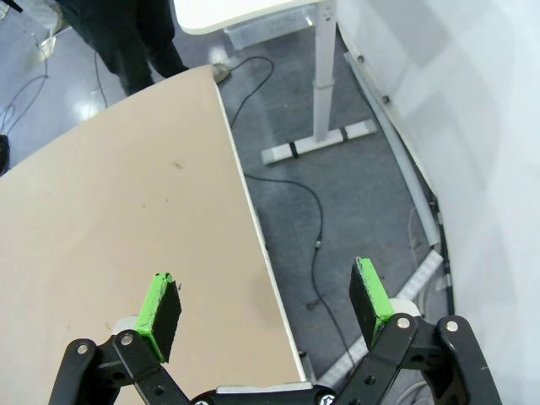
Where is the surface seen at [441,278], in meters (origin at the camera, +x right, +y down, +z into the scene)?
(0.749, 0.308, 1.166)

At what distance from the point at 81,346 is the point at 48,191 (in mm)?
463

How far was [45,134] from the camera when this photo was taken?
161.3cm

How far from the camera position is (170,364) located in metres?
0.328

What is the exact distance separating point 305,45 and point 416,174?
921mm

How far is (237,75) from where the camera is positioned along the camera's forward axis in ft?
4.967

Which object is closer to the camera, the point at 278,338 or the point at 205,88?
the point at 278,338

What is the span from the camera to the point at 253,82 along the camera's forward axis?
1.491 m

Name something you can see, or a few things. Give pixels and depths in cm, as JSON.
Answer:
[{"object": "tan work table", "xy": [110, 227], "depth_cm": 38.3}]

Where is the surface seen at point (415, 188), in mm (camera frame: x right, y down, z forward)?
(645, -89, 1252)

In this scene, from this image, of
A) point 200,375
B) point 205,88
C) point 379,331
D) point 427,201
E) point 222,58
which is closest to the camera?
point 379,331

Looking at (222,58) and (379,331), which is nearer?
(379,331)

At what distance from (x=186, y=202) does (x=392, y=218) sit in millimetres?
1101

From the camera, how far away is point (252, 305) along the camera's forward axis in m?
0.340

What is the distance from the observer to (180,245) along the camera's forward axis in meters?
0.366

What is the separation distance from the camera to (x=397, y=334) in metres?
0.080

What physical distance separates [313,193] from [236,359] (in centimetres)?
105.6

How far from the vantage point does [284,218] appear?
1310mm
